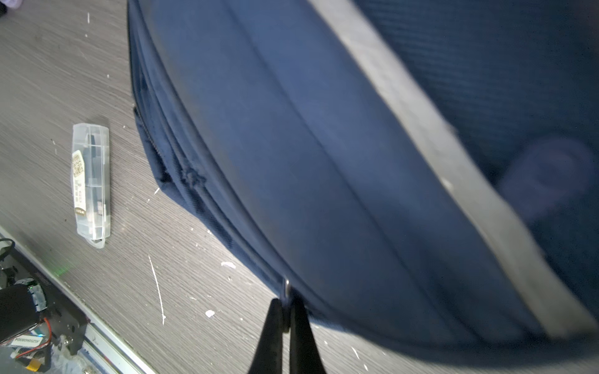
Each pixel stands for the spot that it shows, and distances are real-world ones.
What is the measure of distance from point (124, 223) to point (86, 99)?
15.1cm

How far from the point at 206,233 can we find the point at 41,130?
0.296 m

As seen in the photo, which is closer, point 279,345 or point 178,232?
point 279,345

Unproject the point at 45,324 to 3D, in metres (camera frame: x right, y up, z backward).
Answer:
(-0.354, -0.188, -0.306)

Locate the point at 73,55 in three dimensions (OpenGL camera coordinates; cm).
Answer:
(-26.3, 15.4, -25.8)

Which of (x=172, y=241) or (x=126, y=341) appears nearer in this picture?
(x=172, y=241)

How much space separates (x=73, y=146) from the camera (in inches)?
9.73

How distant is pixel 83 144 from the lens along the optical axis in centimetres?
24.2

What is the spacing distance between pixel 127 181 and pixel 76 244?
0.139m

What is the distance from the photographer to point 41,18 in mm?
270

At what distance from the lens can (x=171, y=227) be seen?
23.4cm

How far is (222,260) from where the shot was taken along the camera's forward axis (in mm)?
216

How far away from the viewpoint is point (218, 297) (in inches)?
8.75

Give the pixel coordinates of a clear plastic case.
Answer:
(91, 184)

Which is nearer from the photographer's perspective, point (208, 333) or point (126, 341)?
point (208, 333)

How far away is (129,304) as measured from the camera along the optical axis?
26.8 cm

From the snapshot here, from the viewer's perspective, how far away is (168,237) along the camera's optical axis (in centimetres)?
23.7

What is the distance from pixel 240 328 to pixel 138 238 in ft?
0.515
